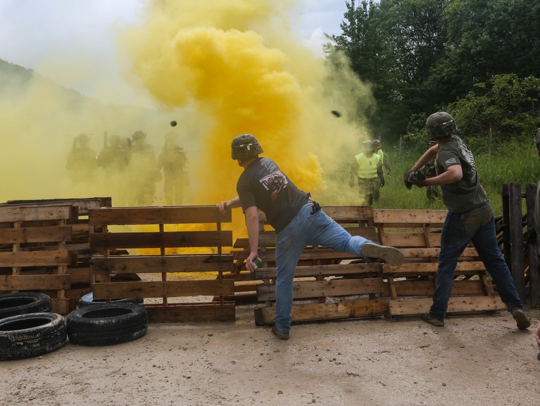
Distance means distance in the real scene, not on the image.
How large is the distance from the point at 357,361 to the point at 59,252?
3924mm

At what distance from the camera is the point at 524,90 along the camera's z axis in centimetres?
1841

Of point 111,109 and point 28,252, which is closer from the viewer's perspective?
point 28,252

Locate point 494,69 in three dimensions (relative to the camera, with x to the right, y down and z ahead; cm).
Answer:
(1211, -719, 2621)

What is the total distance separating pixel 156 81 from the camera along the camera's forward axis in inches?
476

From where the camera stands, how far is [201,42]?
11.6 meters

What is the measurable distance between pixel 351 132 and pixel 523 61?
49.4 feet

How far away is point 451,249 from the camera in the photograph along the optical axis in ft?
16.7

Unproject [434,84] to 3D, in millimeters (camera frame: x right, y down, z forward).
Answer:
(9648, -6968, 28555)

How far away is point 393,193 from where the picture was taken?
13.5 m

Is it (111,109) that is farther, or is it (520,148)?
(111,109)

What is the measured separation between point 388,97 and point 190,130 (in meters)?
14.7

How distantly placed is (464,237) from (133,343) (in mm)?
3624

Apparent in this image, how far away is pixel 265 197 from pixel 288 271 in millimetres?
776

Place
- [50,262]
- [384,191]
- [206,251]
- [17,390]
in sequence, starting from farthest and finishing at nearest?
[384,191], [206,251], [50,262], [17,390]

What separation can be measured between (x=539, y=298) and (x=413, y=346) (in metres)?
2.31

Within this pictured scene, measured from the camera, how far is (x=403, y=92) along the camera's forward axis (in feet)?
95.5

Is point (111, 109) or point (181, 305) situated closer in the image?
point (181, 305)

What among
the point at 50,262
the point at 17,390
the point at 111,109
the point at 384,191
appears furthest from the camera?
the point at 111,109

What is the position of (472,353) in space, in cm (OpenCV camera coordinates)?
(190, 141, 455)

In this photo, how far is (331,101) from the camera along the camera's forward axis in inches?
576

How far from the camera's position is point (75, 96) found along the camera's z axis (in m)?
20.6

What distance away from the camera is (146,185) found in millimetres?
15225
